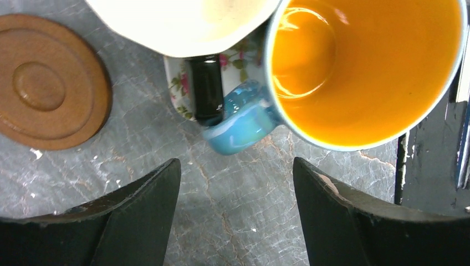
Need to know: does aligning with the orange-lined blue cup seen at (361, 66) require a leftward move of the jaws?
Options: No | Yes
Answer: No
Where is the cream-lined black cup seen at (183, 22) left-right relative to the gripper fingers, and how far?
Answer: 2.0 centimetres left
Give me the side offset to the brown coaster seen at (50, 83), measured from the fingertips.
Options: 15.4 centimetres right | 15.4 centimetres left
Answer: 15.4 centimetres left
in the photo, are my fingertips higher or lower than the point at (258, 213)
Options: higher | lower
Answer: higher
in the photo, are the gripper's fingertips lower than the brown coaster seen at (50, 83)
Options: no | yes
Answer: yes
